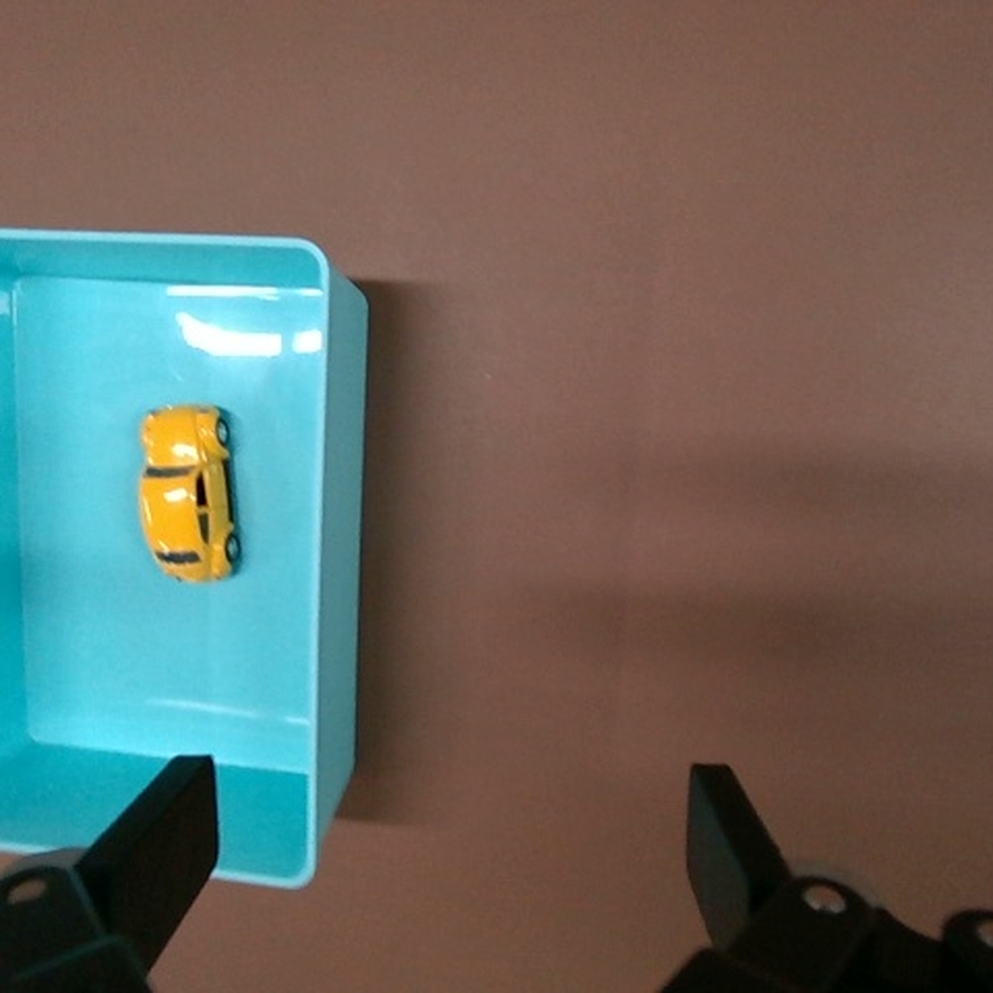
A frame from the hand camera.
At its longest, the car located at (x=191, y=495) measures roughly 10.1 centimetres.
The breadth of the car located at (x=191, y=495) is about 4.9 centimetres.
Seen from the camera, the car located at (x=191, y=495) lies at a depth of 45.1 centimetres.
